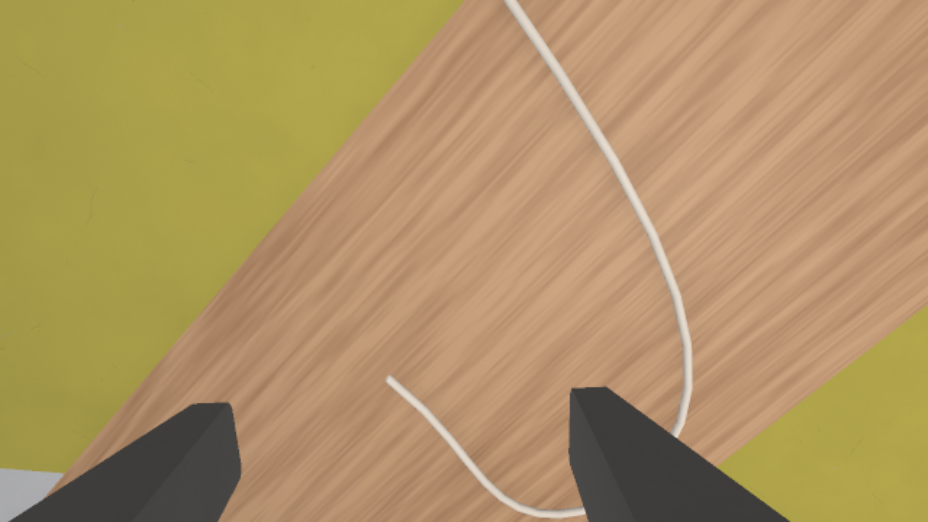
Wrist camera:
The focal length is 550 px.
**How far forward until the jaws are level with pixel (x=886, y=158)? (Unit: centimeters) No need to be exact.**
approximately 18 cm

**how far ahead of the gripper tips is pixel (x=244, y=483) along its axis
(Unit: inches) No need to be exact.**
approximately 8 in

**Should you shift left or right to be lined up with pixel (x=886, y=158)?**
right

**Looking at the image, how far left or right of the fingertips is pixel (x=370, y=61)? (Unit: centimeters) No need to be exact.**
left: 3 cm

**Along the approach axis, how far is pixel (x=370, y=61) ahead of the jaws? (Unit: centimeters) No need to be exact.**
approximately 19 cm

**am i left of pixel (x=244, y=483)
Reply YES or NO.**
NO

